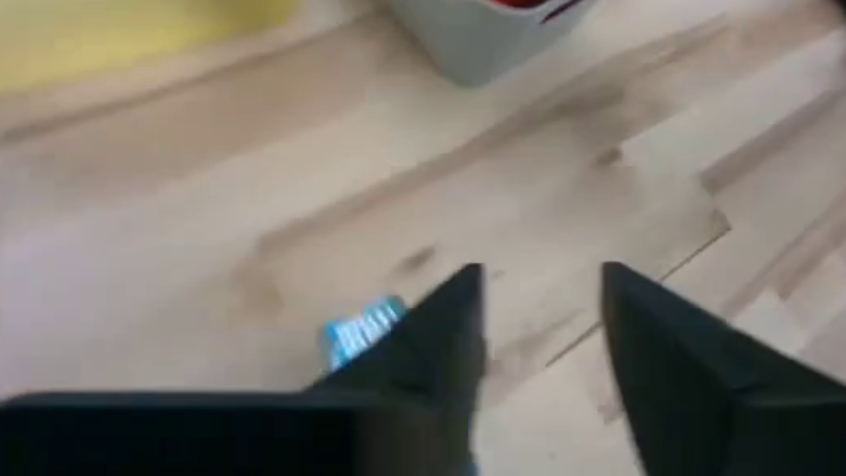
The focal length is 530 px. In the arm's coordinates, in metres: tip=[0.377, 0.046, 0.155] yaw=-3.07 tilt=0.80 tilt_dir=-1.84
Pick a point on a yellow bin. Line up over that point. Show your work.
Yellow bin: pixel (94, 5)
Spot straight below the gripper: (408, 355)
Gap right in the picture ≈ -0.155 m
Gap up in the picture ≈ 0.139 m
Picture right, in the arm's axes = (cos(yaw), sin(yaw)) = (cos(-3.07), sin(-3.07)) = (-0.997, -0.072)
Picture up, in the arm's axes = (-sin(yaw), cos(yaw)) = (0.072, -0.997)
Move = gap right * picture right + gap up * picture up = -0.155 * (-0.997, -0.072) + 0.139 * (0.072, -0.997) = (0.165, -0.127) m
Goal = tip + move = (0.377, 0.046) + (0.165, -0.127) = (0.542, -0.081) m
Distance to move = sqrt(0.165^2 + (-0.127)^2) = 0.208 m
Lined up already (within 0.02 m)? 0.208 >= 0.02, so no
